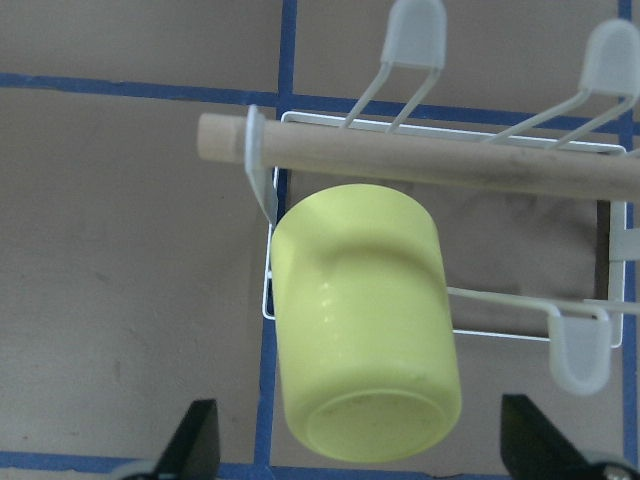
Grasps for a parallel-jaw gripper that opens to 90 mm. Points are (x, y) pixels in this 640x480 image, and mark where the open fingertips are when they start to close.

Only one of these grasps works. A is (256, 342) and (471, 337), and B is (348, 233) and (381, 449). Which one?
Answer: A

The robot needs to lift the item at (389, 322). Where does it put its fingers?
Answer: [[254, 335], [470, 313]]

